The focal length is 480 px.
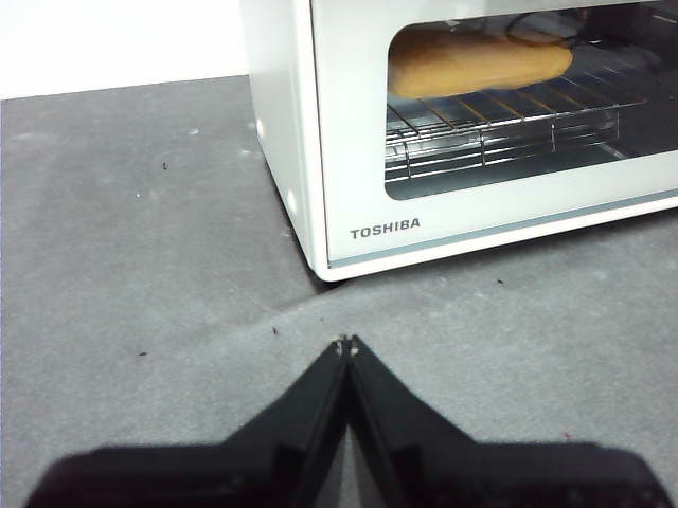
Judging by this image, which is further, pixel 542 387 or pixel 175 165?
pixel 175 165

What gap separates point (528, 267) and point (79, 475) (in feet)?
1.007

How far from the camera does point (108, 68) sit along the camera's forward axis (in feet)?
2.106

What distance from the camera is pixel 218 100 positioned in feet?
1.981

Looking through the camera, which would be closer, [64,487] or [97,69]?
[64,487]

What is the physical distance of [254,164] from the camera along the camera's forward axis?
457mm

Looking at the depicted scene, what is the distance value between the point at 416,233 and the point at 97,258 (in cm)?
22.6

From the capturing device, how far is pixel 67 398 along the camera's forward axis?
0.246 m

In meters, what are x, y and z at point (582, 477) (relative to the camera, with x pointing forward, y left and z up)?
(0.052, -0.025, -0.024)

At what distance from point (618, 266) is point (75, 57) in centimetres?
66.6

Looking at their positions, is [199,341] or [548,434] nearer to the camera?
[548,434]

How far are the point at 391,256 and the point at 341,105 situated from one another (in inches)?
3.76

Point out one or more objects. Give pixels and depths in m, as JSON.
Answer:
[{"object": "corn", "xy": [477, 62], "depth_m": 0.316}]

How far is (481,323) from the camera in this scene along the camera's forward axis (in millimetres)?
281

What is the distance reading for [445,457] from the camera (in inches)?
2.15

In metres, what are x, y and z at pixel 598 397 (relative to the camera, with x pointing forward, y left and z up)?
(0.238, -0.123, -0.070)

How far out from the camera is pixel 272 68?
264mm

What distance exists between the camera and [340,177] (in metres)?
0.240
